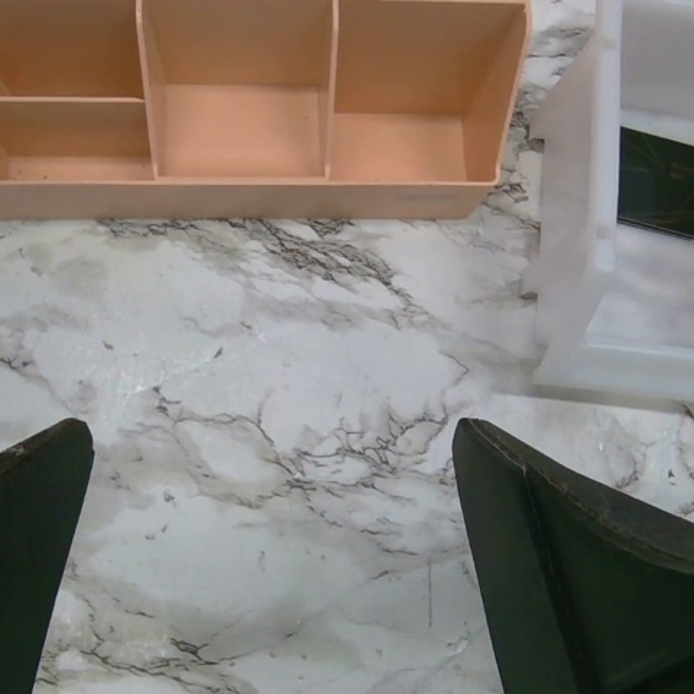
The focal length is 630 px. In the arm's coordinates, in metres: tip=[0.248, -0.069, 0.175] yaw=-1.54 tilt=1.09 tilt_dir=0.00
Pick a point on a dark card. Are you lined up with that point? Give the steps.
Dark card: pixel (667, 169)
Going straight down, the gripper lands at: (264, 463)
Offset right in the picture ~ 0.220 m
Offset up in the picture ~ 0.159 m
Picture right, in the arm's axes = (cos(yaw), sin(yaw)) = (cos(-1.54), sin(-1.54)) = (0.031, -1.000)
Picture up, in the arm's axes = (-sin(yaw), cos(yaw)) = (1.000, 0.031)
Move = offset right * picture right + offset up * picture up = 0.220 * (0.031, -1.000) + 0.159 * (1.000, 0.031) = (0.166, -0.215) m
Goal = tip + move = (0.248, -0.069) + (0.166, -0.215) = (0.414, -0.284) m
Length of the move = sqrt(0.166**2 + (-0.215)**2) = 0.272 m
Lined up (within 0.02 m)? 0.272 >= 0.02, so no
